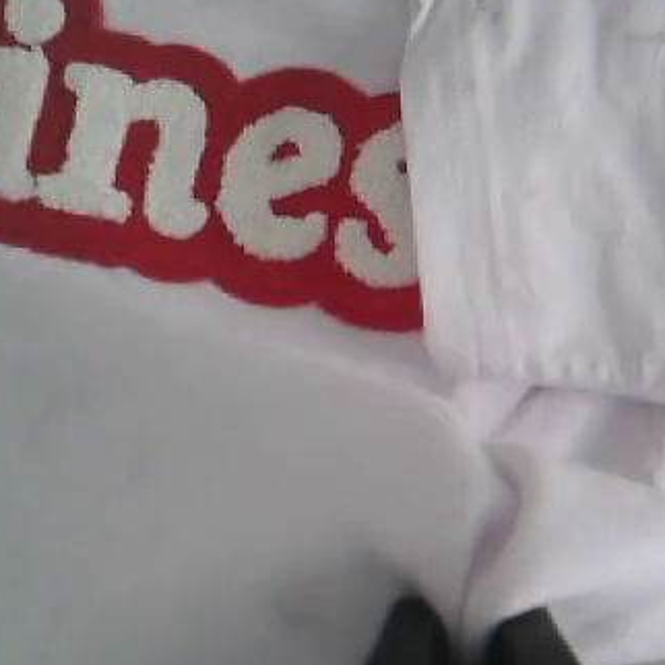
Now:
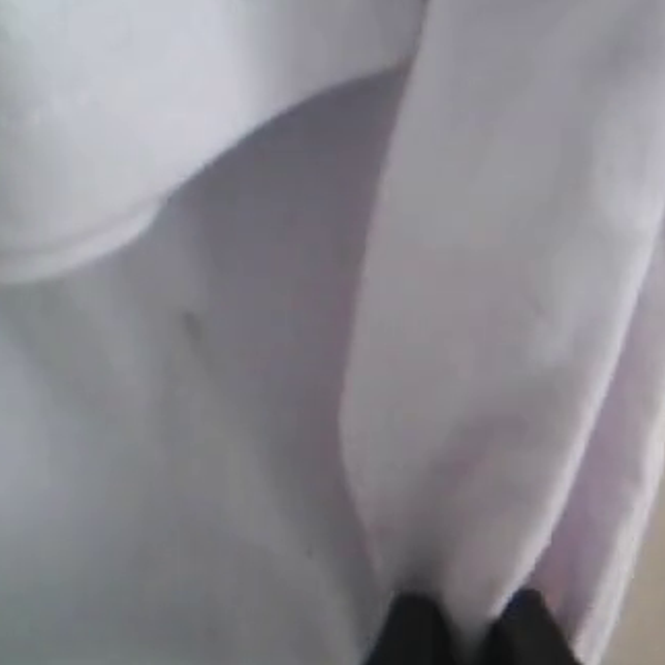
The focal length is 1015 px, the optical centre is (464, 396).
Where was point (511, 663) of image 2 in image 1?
on the gripper
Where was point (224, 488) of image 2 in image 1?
hidden
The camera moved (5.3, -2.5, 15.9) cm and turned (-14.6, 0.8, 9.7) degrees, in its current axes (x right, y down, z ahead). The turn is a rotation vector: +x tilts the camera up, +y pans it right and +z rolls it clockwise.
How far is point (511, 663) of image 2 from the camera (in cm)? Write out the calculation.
Match in image 1: it moves with the camera, so can't triangulate
Depth by eye: about 9.8 cm
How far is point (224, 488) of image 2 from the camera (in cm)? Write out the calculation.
Match in image 1: hidden, so can't triangulate
Depth by eye: about 13.4 cm
